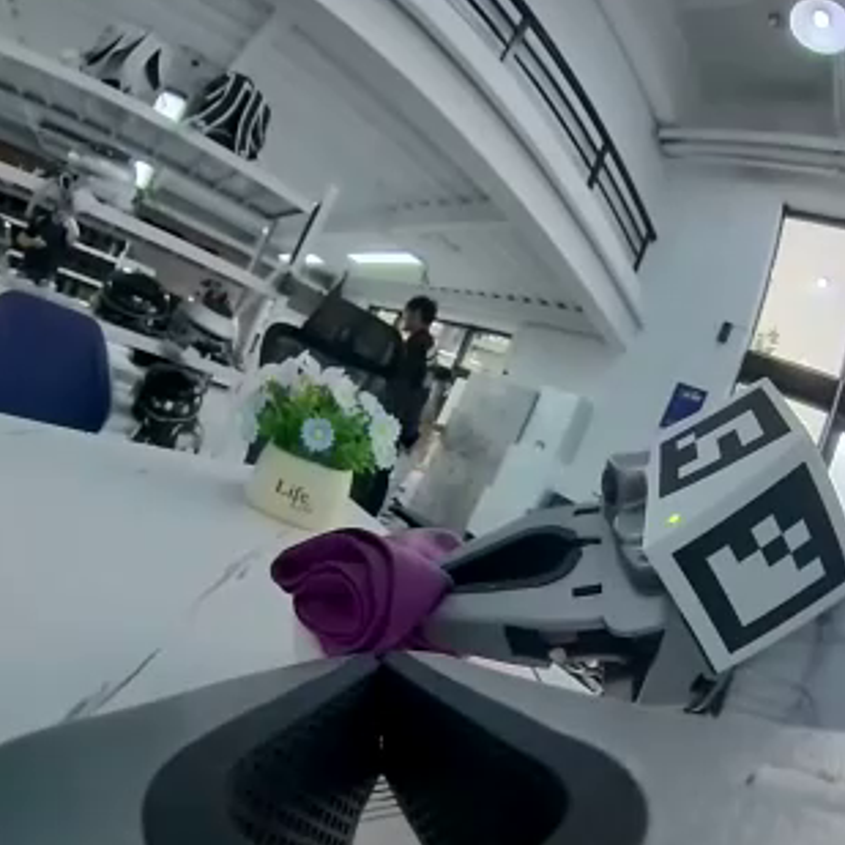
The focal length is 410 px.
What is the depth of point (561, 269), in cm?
285.1
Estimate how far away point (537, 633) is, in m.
0.16
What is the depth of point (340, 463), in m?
0.48
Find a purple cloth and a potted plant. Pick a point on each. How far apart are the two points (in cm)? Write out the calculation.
Purple cloth: at (365, 594), depth ≈ 17.8 cm
Potted plant: at (321, 427), depth ≈ 42.7 cm
Gap in the image plane ≈ 10.0 cm
Depth gap = 42.7 − 17.8 = 24.9 cm
Total distance = √(gap in the image plane² + depth gap²) = √(10.0² + 24.9²) = 26.8 cm
